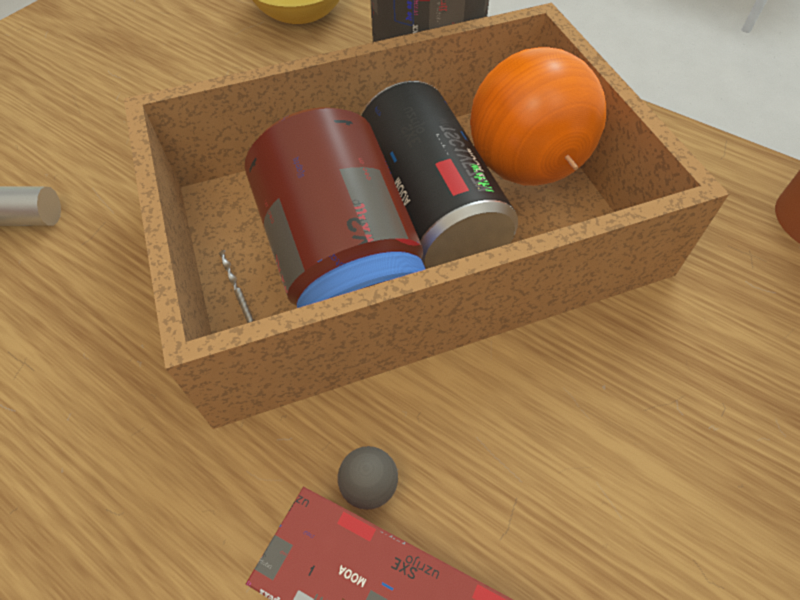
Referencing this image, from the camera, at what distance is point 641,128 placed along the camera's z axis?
0.348 meters

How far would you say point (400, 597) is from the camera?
23.8cm

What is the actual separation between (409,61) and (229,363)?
0.817 feet

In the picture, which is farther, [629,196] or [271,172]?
[629,196]

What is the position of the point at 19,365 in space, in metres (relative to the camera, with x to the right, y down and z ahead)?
(-0.226, 0.039, 0.344)

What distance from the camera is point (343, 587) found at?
0.240 m

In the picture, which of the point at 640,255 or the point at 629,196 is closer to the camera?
the point at 640,255

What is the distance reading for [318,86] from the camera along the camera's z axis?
39.1 centimetres

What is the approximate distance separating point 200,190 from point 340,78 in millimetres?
128

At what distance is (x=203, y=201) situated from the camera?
41.1cm

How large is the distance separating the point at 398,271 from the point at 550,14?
24.7 cm

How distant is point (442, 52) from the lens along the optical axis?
40.4cm

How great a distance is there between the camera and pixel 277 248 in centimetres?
30.5

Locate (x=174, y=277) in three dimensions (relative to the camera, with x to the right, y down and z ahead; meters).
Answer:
(-0.112, -0.011, 0.287)

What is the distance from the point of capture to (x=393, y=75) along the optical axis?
0.405 metres

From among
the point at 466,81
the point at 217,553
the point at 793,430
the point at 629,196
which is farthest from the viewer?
the point at 466,81

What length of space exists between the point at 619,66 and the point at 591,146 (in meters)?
1.576
